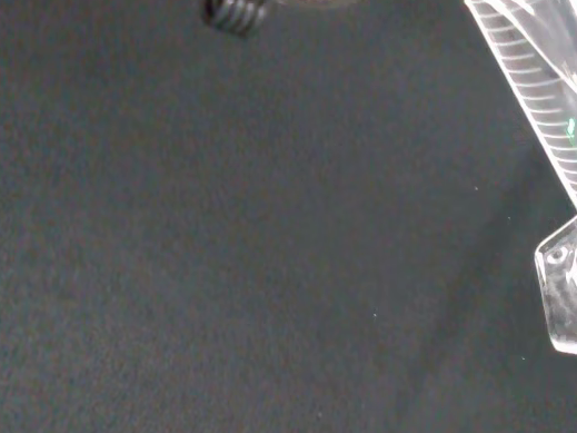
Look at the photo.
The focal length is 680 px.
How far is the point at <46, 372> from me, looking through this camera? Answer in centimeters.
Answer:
~23.4 centimeters
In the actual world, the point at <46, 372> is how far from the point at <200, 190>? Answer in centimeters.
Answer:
~8.1 centimeters
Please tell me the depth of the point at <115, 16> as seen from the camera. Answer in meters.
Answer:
~0.233 meters
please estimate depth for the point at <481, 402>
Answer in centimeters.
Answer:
~28.2 centimeters
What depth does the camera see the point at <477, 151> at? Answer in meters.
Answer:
~0.273 meters
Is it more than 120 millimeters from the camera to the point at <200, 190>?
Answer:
yes
